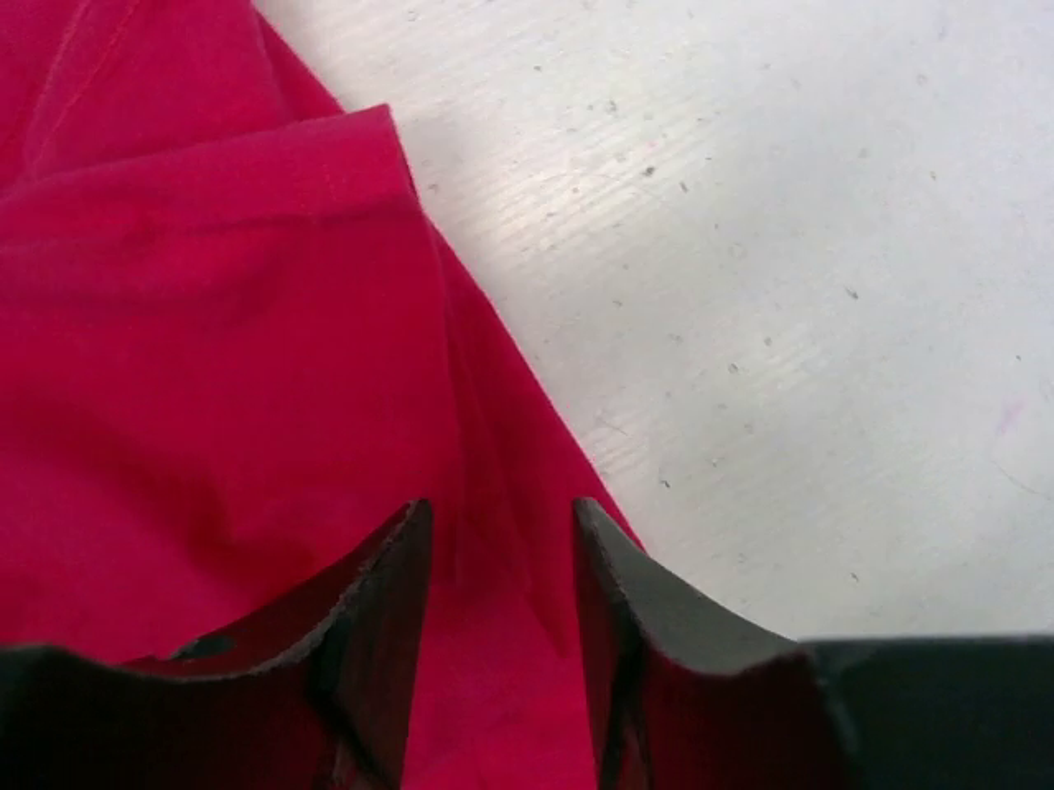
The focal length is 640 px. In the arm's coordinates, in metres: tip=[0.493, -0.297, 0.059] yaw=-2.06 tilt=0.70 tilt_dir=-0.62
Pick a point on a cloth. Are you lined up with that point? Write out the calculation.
Cloth: pixel (254, 357)
Spot straight below the gripper: (493, 470)
Error right in the picture ≈ -0.062 m
Error up in the picture ≈ 0.032 m
Picture right, in the arm's axes = (cos(yaw), sin(yaw)) = (cos(-2.06), sin(-2.06)) = (-0.470, -0.883)
Picture up, in the arm's axes = (-sin(yaw), cos(yaw)) = (0.883, -0.470)
Move = error right × picture right + error up × picture up = -0.062 × (-0.470, -0.883) + 0.032 × (0.883, -0.470) = (0.057, 0.040) m
Goal = tip + move = (0.493, -0.297) + (0.057, 0.040) = (0.550, -0.257) m
Length of the move = √(0.057² + 0.040²) = 0.070 m
Lined up (within 0.02 m)? 0.070 ≥ 0.02, so no
